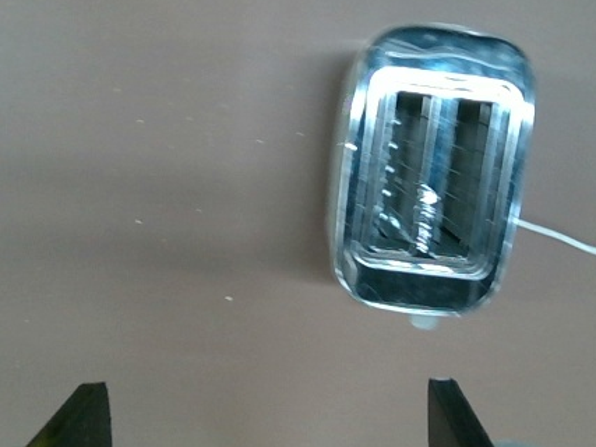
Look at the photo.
Tell me how far it is between the toaster at [434, 171] and the point at [20, 10]. [m] Digits only. (Use "can't see it" if it's out of view.)
Answer: 0.50
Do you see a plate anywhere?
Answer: nope
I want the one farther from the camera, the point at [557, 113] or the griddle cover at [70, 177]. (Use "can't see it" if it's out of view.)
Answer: can't see it
